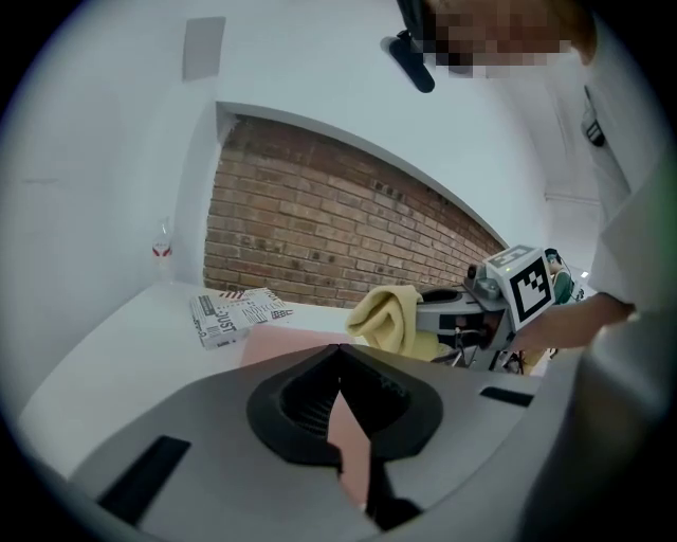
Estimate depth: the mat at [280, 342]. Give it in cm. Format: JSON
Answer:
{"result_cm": 29.4}
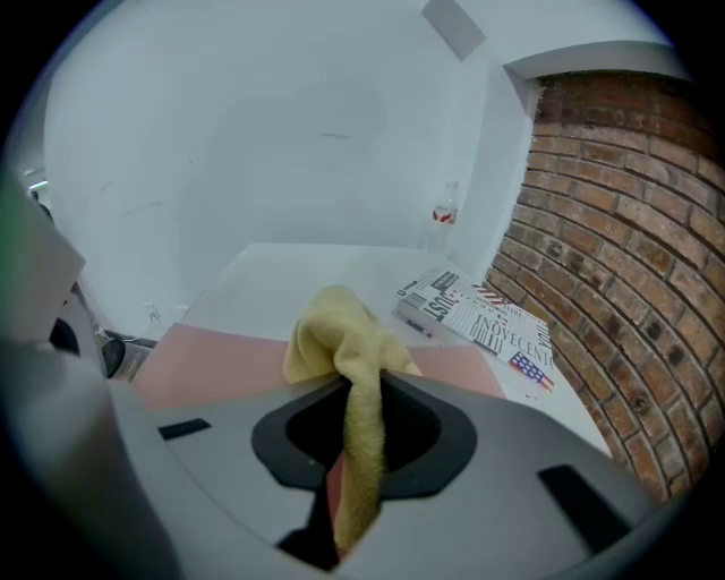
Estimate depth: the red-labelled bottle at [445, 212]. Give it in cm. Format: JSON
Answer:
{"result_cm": 42.1}
